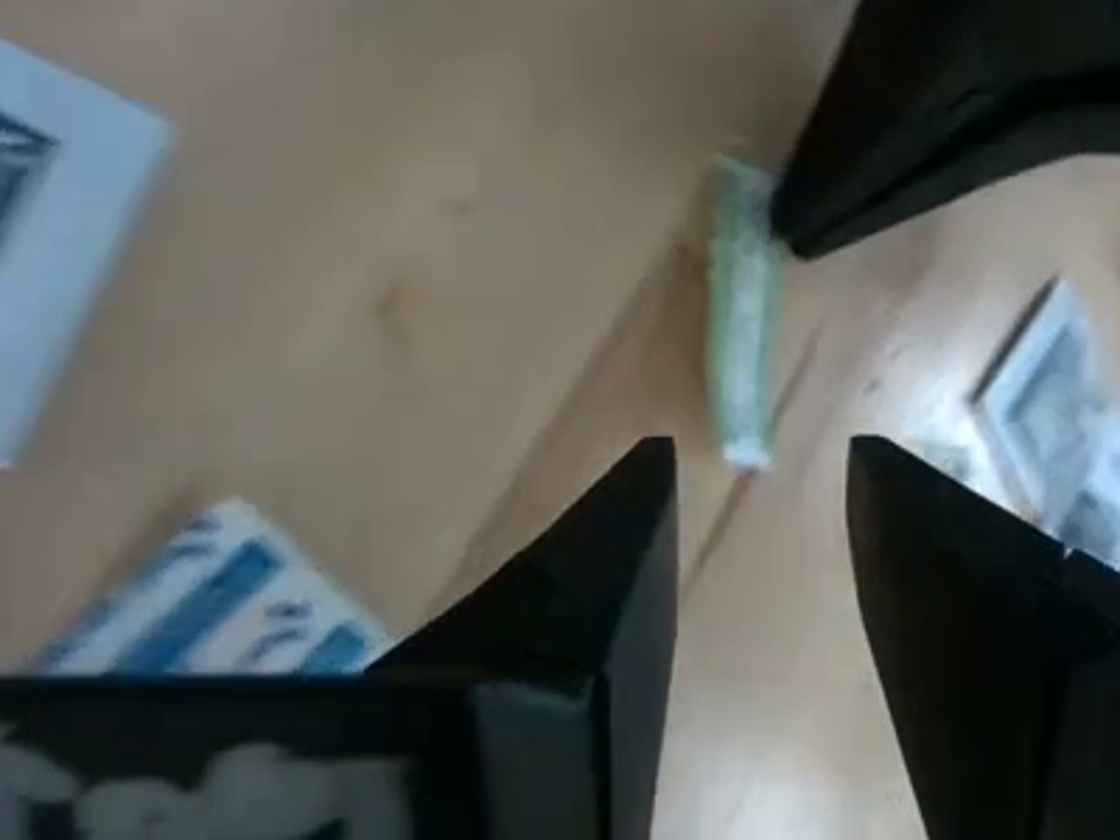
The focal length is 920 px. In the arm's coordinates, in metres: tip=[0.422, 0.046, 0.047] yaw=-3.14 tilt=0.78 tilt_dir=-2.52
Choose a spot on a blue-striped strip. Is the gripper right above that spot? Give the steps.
Blue-striped strip: at (200, 614)
Spot straight below the gripper: (544, 459)
Gap right in the picture ≈ -0.052 m
Gap up in the picture ≈ -0.018 m
Picture right, in the arm's axes = (cos(yaw), sin(yaw)) = (cos(-3.14), sin(-3.14)) = (-1.000, -0.002)
Picture up, in the arm's axes = (-sin(yaw), cos(yaw)) = (0.002, -1.000)
Move = gap right * picture right + gap up * picture up = -0.052 * (-1.000, -0.002) + (-0.018) * (0.002, -1.000) = (0.052, 0.018) m
Target = tip + move = (0.422, 0.046) + (0.052, 0.018) = (0.474, 0.064) m
Distance to move = sqrt(0.052^2 + 0.018^2) = 0.055 m
Lined up (within 0.02 m)? 0.055 >= 0.02, so no
